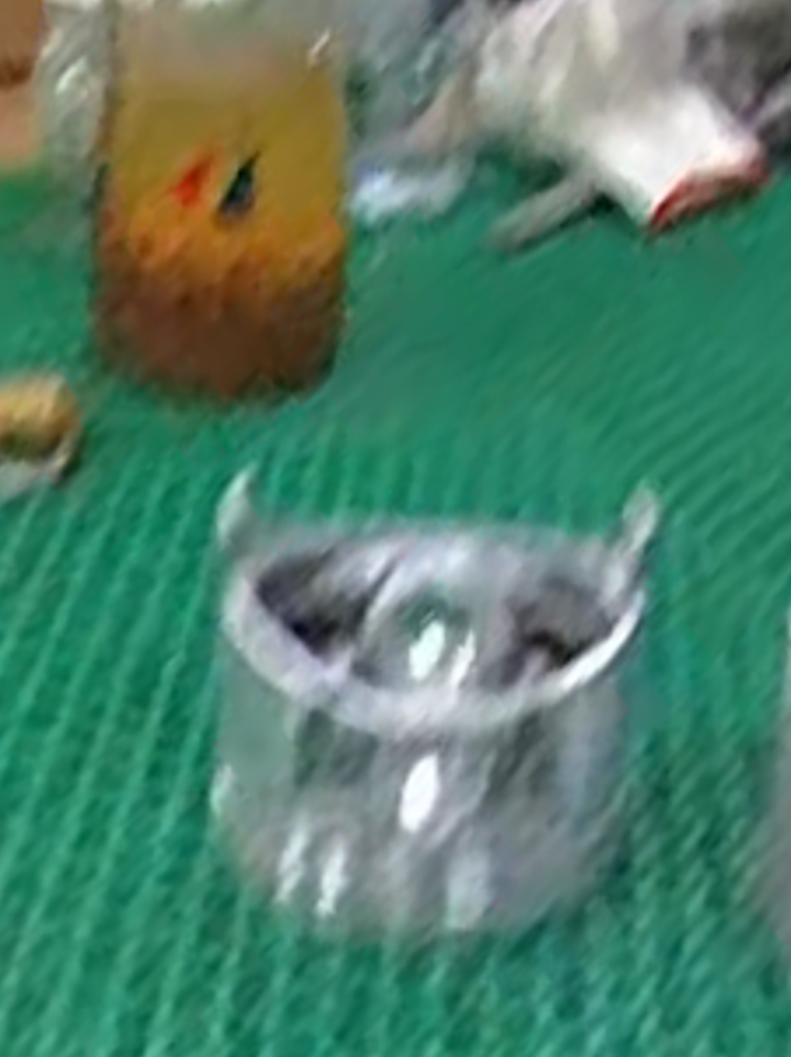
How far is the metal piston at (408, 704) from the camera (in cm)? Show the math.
Edge pixels: (432, 519), (432, 942)
True size ~ 8.9 cm
Size in the image = 942 - 519 = 423 px
Focal length ~ 2470 px
Distance from the camera = focal length * true size / size in the image = 2470 * 8.9 / 423 = 52.0 cm
